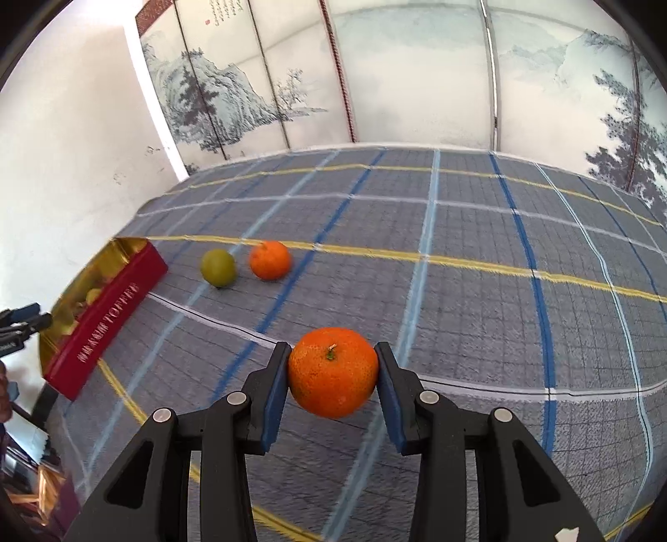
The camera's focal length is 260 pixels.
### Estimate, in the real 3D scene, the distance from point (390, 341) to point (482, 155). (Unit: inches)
16.4 inches

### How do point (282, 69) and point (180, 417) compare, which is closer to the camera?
Point (180, 417)

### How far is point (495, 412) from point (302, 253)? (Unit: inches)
8.6 inches

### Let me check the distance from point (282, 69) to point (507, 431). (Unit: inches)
49.5 inches

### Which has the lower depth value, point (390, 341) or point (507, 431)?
Point (507, 431)

